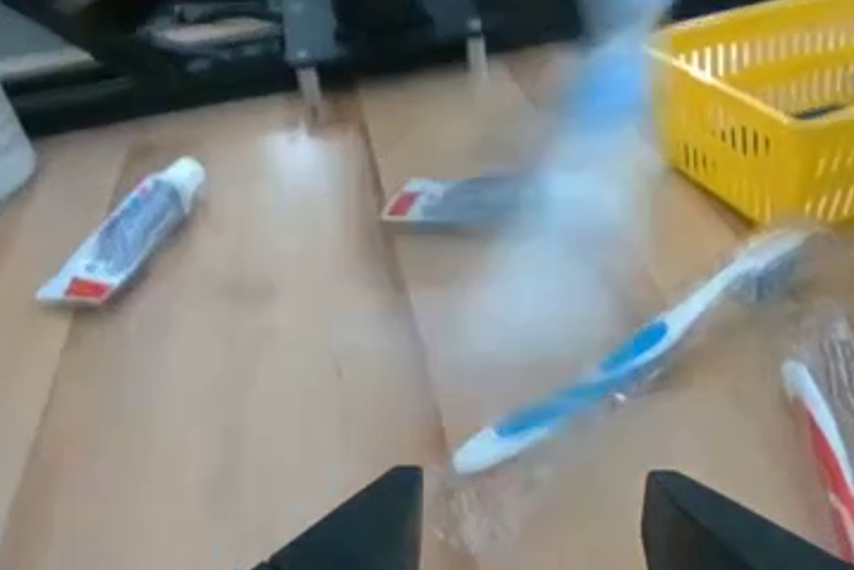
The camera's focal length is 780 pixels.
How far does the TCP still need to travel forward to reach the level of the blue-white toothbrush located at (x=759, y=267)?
173 mm
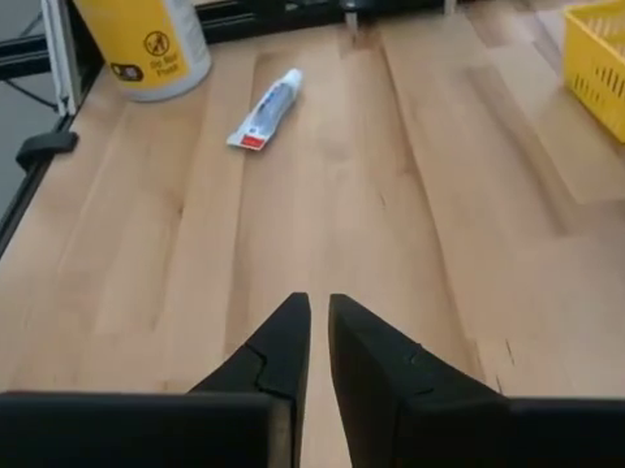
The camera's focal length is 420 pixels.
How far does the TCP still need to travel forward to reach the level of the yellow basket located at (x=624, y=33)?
276 mm
